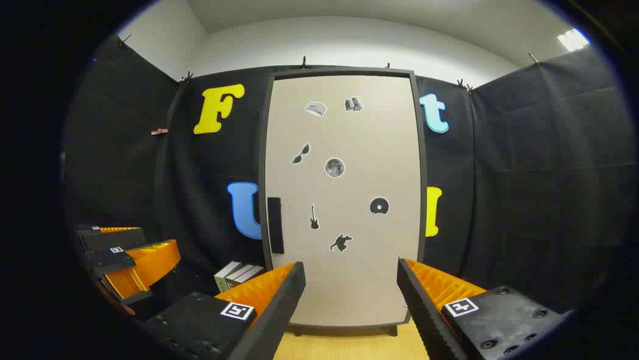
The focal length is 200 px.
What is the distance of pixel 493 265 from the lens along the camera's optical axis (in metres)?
0.678

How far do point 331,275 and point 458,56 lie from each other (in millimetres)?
1917

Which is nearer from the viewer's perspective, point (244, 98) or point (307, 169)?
point (307, 169)

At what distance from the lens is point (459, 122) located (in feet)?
3.086

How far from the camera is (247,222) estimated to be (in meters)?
0.905

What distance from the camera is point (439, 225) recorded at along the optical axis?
3.075 feet

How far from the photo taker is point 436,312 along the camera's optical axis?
0.060 meters

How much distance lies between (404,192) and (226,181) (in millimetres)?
827

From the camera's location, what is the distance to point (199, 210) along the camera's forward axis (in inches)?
34.85

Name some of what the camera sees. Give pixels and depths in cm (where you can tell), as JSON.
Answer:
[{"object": "tall beige cabinet", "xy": [346, 193], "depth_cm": 42.2}, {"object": "dark vertical handle", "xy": [275, 225], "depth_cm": 41.5}, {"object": "table", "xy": [346, 358]}]

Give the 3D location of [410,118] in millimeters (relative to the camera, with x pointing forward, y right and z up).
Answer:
(407, 215, 168)

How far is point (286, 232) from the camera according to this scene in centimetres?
43.5

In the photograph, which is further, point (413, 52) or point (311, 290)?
point (413, 52)

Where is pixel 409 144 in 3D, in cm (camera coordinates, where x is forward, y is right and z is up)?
(40.6, 20.6, 9.2)

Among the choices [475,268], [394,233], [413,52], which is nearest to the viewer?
[394,233]

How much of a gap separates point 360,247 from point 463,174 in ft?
3.120

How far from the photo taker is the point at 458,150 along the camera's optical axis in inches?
36.90

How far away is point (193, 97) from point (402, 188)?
1221 mm
